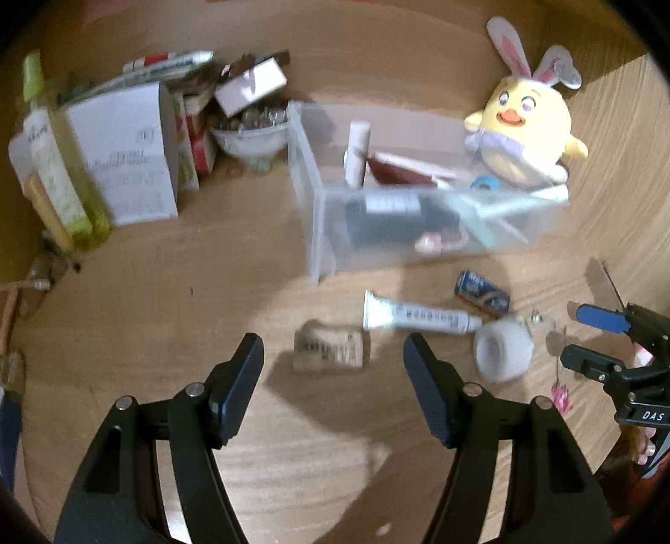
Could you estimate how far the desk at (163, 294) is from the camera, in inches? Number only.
6.6
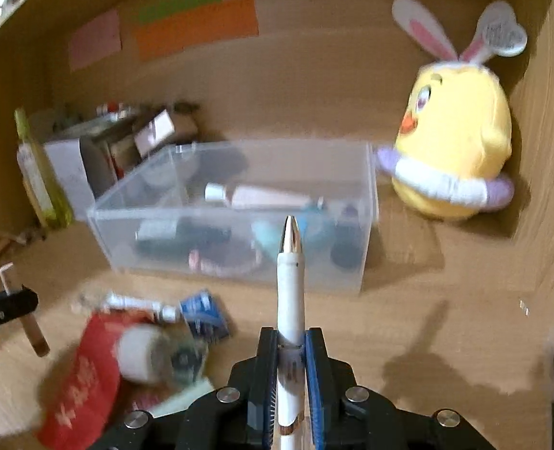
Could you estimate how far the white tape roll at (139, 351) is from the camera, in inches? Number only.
6.3
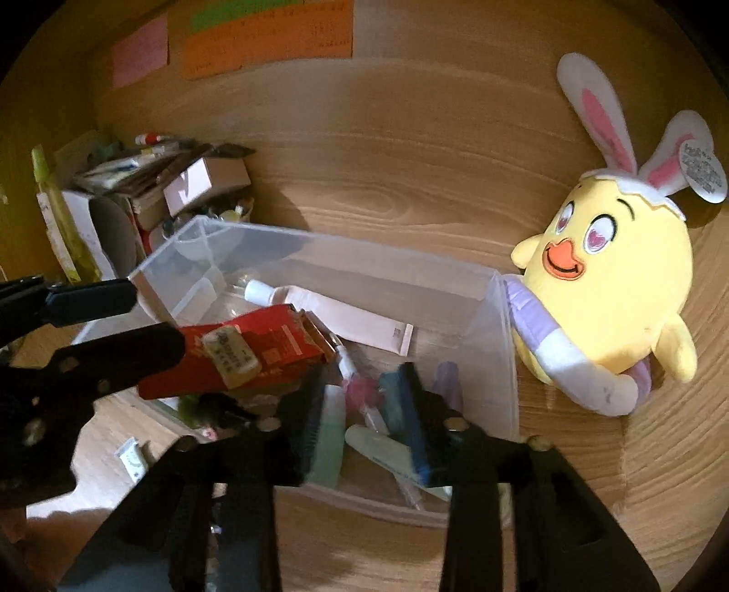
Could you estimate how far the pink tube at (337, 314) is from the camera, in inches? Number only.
9.0
